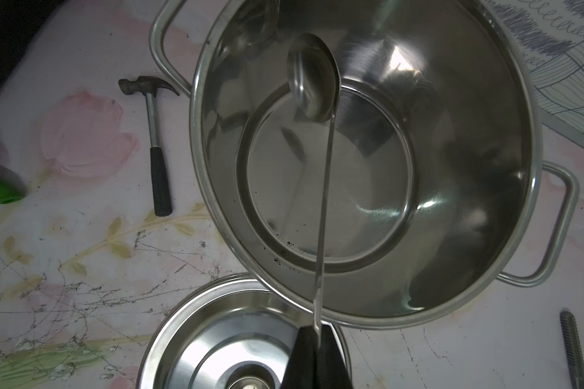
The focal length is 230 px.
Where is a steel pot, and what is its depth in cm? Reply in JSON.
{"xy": [446, 89], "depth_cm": 25.0}
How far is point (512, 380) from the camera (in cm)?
35.2
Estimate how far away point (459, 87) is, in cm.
23.7
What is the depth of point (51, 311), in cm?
27.9
